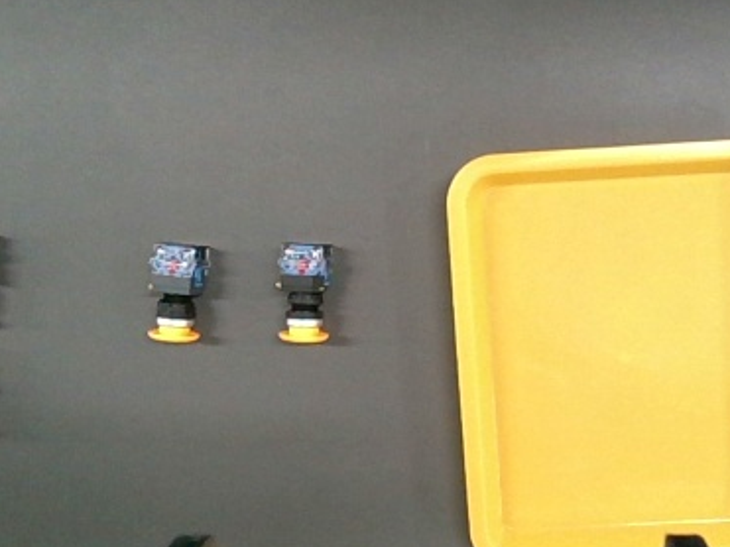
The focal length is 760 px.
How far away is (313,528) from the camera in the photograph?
65.8 cm

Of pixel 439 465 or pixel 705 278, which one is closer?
pixel 705 278

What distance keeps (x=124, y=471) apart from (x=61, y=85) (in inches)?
12.87

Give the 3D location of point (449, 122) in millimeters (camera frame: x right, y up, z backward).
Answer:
(67, 118, -598)

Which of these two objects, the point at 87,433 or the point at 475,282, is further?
the point at 87,433

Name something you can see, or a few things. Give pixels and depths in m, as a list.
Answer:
- tray (628, 349): 0.585 m

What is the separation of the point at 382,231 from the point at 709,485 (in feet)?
1.105

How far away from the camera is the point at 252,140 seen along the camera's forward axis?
63.3 cm

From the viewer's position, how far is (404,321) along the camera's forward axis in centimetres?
62.3

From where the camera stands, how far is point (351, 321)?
2.076ft

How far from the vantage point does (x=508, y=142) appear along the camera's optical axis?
590 mm

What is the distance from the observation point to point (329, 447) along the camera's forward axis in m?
0.648

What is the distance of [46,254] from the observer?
0.680 m

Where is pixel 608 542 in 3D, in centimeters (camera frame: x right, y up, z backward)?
(19.8, -22.0, -59.4)

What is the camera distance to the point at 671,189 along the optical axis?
1.849 ft

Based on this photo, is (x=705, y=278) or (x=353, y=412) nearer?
(x=705, y=278)

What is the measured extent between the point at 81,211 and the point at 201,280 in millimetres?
121

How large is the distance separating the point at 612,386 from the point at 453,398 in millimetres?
130
